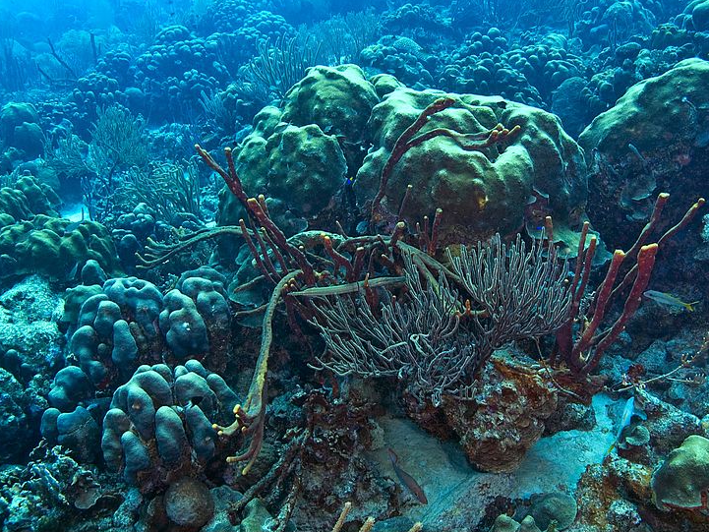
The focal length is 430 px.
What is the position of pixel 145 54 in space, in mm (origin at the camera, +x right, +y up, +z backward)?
(-6212, 6254, -13116)

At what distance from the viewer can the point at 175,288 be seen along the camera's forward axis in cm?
373

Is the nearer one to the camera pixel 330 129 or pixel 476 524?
pixel 476 524

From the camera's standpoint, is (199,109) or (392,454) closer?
(392,454)

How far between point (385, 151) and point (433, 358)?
1988 millimetres

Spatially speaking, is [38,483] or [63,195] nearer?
[38,483]

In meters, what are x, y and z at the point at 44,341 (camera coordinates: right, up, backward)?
(-2.80, -0.69, -3.91)

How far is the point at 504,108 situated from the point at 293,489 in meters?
3.76

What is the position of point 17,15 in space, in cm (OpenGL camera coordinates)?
(-2131, 1580, -2804)

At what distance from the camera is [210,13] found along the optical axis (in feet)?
55.0

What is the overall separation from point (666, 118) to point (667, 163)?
17.0 inches

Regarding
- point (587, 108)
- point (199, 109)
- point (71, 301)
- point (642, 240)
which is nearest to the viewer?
point (642, 240)

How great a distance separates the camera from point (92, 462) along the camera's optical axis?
2851mm

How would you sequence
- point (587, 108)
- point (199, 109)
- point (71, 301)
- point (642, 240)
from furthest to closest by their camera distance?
point (199, 109) > point (587, 108) > point (71, 301) > point (642, 240)

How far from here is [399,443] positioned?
3.06 m

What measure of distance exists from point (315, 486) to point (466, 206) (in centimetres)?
225

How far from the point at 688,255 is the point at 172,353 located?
186 inches

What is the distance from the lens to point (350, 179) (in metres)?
4.24

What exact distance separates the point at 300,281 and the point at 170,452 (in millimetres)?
1365

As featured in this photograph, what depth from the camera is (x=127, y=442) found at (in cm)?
248

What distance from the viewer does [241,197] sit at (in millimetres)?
3020

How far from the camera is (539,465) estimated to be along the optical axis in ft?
9.48

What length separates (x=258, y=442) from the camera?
2.05 metres
